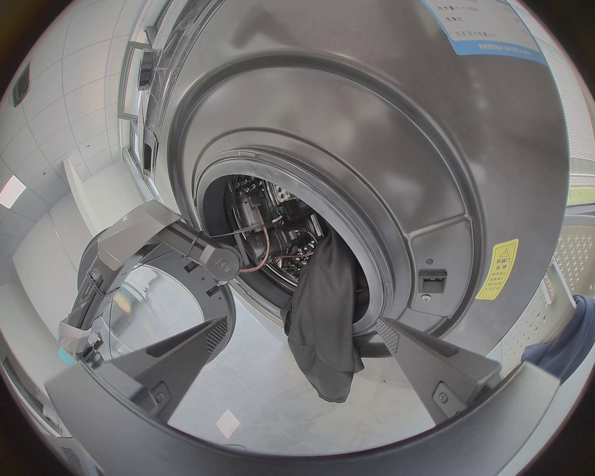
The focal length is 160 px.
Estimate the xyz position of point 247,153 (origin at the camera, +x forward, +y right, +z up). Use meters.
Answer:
(0.118, -0.041, 0.068)

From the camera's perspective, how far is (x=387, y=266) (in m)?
0.115

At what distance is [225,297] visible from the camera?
0.353m

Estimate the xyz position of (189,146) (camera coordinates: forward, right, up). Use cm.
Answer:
(15.7, -13.3, 11.2)

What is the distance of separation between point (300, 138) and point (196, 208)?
0.711 ft

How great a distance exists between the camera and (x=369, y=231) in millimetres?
107

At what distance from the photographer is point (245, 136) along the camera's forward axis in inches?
4.50

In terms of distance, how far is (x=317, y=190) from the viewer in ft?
0.351

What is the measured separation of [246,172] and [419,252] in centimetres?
14.9

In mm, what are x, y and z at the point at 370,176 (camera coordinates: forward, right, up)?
(87, 43, 36)

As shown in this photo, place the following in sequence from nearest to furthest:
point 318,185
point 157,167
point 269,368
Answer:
1. point 318,185
2. point 157,167
3. point 269,368

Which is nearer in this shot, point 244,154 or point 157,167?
point 244,154

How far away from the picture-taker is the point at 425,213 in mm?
79

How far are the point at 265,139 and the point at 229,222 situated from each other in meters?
0.243

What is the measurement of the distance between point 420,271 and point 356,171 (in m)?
0.089

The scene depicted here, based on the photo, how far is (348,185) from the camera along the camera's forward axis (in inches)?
3.89

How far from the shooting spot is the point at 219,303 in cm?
34.5

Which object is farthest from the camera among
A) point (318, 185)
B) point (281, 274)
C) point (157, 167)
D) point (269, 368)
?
point (269, 368)

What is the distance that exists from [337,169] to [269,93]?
6.7cm

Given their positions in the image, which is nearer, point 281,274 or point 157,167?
point 157,167

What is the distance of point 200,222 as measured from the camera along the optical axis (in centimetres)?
25.9

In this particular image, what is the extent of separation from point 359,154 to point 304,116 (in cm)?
4.0
